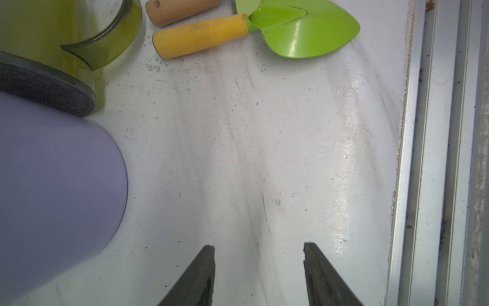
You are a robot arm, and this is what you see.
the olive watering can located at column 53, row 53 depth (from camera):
13.6 cm.
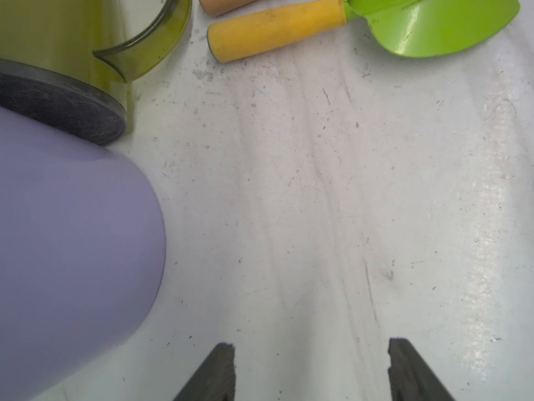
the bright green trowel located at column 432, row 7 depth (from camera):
17.3 cm.
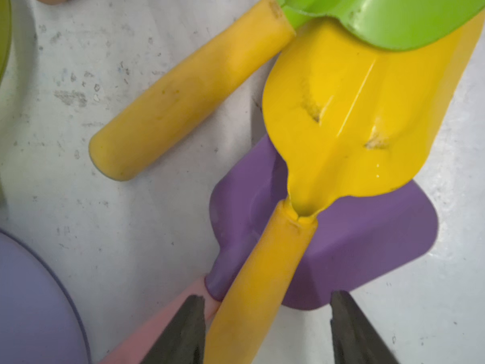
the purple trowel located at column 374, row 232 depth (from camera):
11.3 cm.
